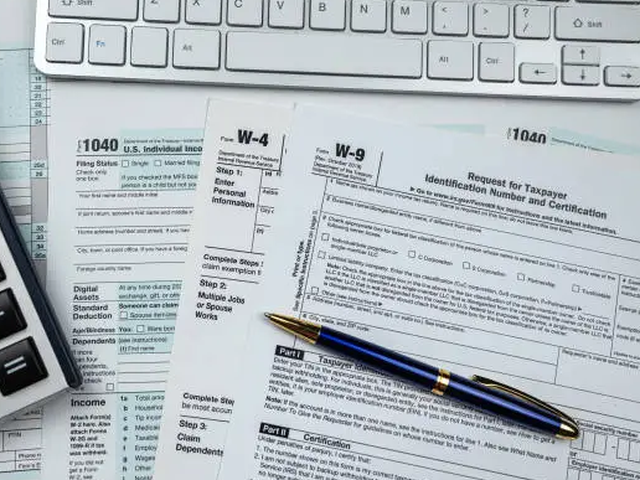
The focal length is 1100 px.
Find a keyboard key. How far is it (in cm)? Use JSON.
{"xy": [324, 53], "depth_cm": 47.5}
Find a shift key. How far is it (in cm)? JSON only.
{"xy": [93, 1], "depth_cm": 47.0}
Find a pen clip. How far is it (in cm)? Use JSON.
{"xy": [527, 400], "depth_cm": 47.2}
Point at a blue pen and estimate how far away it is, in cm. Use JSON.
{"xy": [438, 378], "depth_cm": 46.9}
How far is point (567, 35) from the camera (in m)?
0.476
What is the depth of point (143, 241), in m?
0.478
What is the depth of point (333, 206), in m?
0.481
